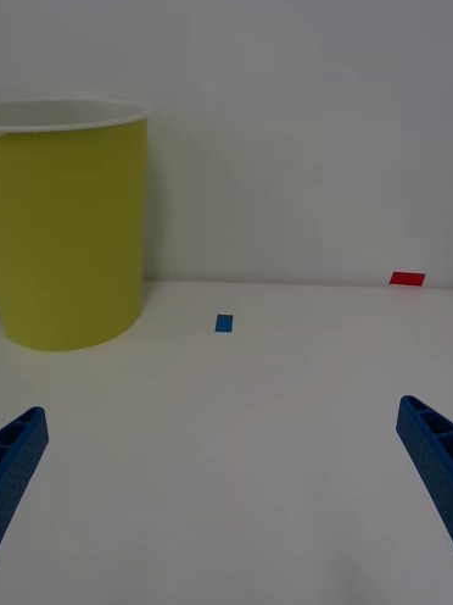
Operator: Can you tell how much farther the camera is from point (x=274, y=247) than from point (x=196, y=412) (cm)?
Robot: 18.9
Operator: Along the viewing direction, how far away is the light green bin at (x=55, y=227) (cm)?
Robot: 42.4
